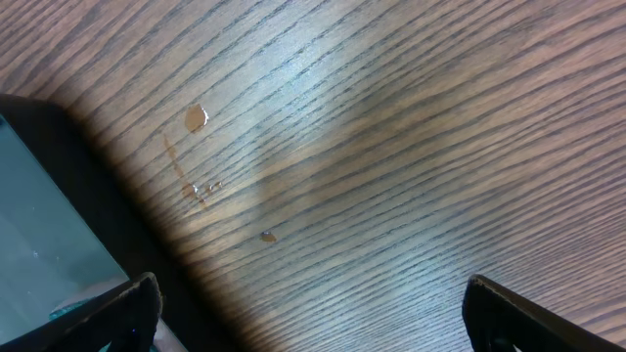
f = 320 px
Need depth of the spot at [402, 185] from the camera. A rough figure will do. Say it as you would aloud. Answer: One hundred seventy-three millimetres
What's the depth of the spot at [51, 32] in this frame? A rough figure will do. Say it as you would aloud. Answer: One hundred sixty-eight millimetres
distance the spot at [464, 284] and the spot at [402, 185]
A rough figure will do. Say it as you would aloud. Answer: Seventy-two millimetres
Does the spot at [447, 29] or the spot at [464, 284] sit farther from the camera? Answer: The spot at [464, 284]
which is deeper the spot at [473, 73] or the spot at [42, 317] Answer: The spot at [42, 317]
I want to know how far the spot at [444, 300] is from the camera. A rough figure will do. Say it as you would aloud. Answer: One hundred eighty-nine millimetres
